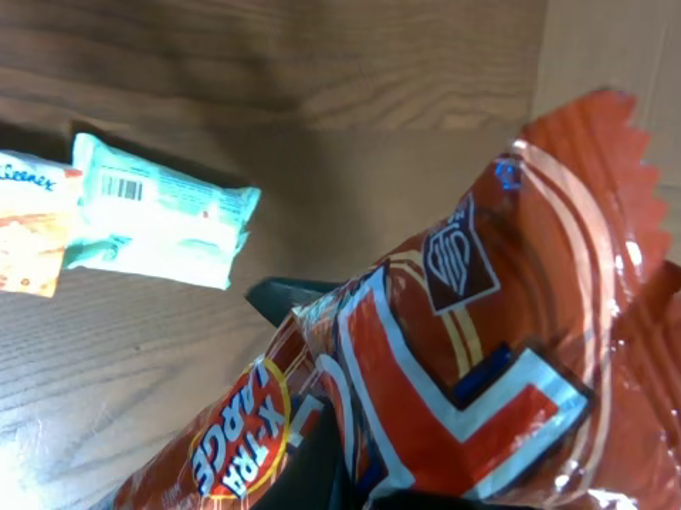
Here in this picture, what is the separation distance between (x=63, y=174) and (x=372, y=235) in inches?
12.43

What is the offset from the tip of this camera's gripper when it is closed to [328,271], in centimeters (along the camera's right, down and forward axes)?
(-1.5, -1.7, 37.7)

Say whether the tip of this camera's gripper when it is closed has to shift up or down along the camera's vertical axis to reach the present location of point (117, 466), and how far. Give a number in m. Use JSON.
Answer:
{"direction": "down", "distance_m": 0.126}

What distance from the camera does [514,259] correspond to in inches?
2.54

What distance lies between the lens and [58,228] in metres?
0.26

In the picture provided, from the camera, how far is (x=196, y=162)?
1.110ft

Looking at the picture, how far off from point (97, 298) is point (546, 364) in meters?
0.32

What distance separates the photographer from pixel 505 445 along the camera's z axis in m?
0.06

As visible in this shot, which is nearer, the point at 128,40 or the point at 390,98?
the point at 128,40

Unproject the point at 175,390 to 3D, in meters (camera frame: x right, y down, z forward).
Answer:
(-0.132, 0.108, 0.373)

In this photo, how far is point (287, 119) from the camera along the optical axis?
387 mm

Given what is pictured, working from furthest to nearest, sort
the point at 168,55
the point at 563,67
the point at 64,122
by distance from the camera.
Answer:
1. the point at 563,67
2. the point at 168,55
3. the point at 64,122

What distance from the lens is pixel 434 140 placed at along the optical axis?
555mm

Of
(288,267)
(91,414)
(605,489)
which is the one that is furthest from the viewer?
(288,267)

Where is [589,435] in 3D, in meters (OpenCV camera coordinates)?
(0.033, 0.024, 0.059)

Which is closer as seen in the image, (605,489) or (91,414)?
(605,489)

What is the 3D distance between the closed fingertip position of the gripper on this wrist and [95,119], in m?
0.27

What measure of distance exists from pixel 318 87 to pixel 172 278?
205 millimetres

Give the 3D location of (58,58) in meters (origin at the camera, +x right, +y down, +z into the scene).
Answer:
(-0.158, -0.111, 0.264)

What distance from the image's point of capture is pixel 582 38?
26.62 inches

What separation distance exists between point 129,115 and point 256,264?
15.5cm

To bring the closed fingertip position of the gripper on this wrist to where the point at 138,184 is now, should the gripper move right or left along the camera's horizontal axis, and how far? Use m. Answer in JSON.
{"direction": "left", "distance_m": 0.127}

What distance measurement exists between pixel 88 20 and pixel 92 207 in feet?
0.35

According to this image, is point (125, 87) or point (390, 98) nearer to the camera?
point (125, 87)

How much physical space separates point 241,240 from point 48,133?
5.53 inches

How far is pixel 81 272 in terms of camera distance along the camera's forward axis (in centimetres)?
30.0

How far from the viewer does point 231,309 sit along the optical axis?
0.40 m
